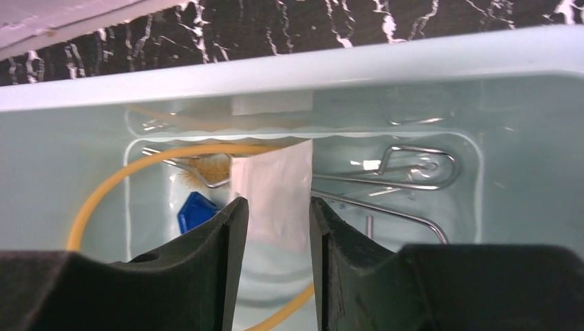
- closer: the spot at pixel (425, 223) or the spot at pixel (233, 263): The spot at pixel (233, 263).
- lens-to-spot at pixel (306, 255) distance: 23.9 centimeters.
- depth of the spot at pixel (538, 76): 7.3 centimeters.
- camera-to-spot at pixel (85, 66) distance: 31.0 centimeters.
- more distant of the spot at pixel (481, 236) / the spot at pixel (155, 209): The spot at pixel (155, 209).
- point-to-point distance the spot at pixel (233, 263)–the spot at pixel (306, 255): 13.2 centimeters.
